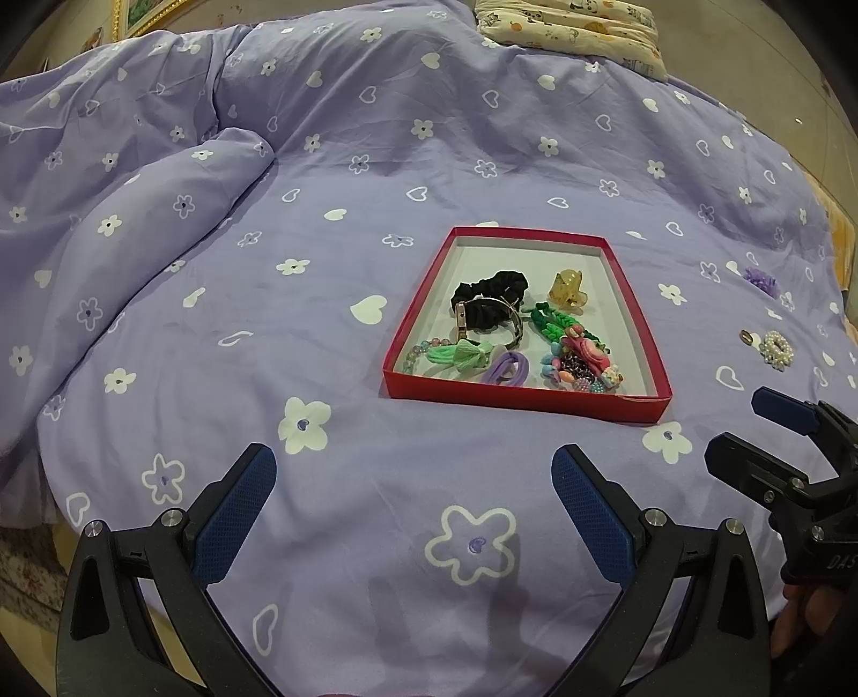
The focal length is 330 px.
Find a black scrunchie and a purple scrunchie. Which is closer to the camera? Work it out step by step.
Black scrunchie: pixel (508, 284), depth ≈ 32.1 cm
Purple scrunchie: pixel (493, 371), depth ≈ 23.7 cm
Compare the depths: 23.7 < 32.1
Closer to the camera: purple scrunchie
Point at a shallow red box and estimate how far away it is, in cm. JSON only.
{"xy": [513, 247], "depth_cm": 42.0}
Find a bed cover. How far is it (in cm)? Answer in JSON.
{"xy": [293, 170], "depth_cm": 58.8}
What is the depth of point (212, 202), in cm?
47.9
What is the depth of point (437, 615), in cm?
11.9
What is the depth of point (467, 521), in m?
0.14
